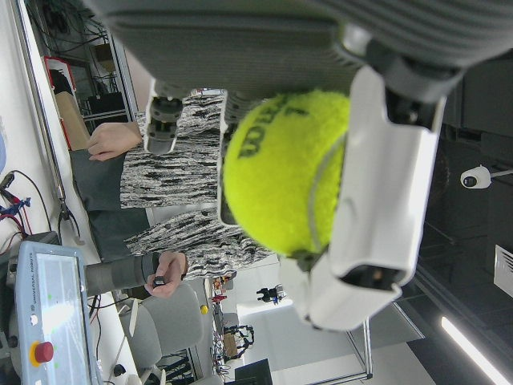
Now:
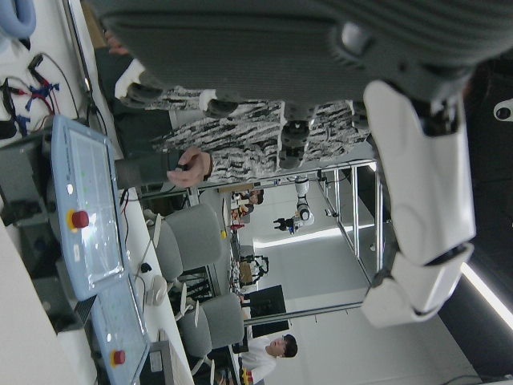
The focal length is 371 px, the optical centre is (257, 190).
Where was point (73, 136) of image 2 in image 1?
[40, 260]
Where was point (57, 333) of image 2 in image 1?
out of view
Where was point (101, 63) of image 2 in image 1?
[76, 166]
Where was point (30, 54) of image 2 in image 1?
[2, 174]
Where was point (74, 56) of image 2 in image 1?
[48, 167]
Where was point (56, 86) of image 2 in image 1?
[27, 202]
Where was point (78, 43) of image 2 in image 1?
[53, 154]
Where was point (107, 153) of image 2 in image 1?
[78, 266]
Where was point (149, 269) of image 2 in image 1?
[123, 371]
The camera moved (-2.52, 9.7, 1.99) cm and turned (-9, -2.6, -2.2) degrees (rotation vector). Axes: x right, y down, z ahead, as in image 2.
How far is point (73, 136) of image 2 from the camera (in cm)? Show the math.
In image 1: (40, 260)
Lens distortion: small
Corrected for the turn = (40, 260) rotated by (9, 2.6, 2.2) degrees = (64, 192)
Disparity in y = 192 − 136 = 56 px
Pixels from centre = 192 − 190 = 2 px
Depth = (focal length × move down − pixels from centre × move ahead) / disparity = (371 × 9.7 − 2 × 1.99) / 56 = (3598.7 − 3.98) / 56 = 3594.72 / 56 = 64.2 cm
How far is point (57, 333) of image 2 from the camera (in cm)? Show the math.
In image 1: out of view, so can't triangulate
Depth by eye ≈ 63.3 cm
